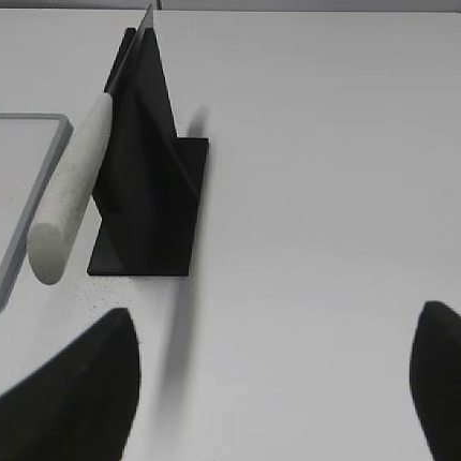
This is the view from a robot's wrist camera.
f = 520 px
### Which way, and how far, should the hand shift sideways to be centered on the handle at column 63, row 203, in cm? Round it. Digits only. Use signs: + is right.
-10

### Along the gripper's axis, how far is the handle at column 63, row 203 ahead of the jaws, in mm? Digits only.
150

